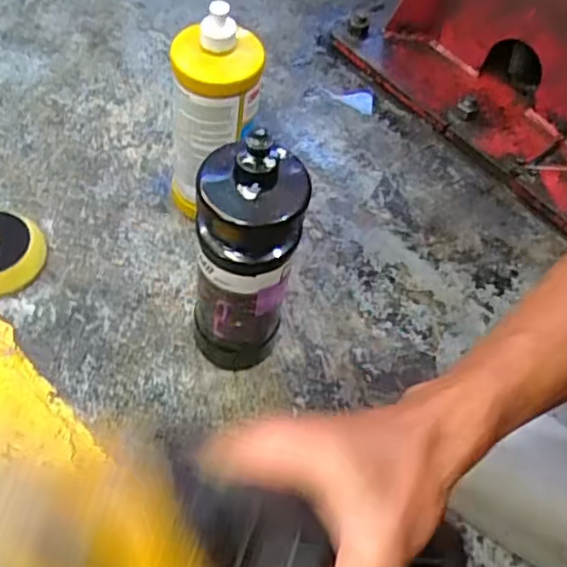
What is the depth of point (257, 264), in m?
0.501
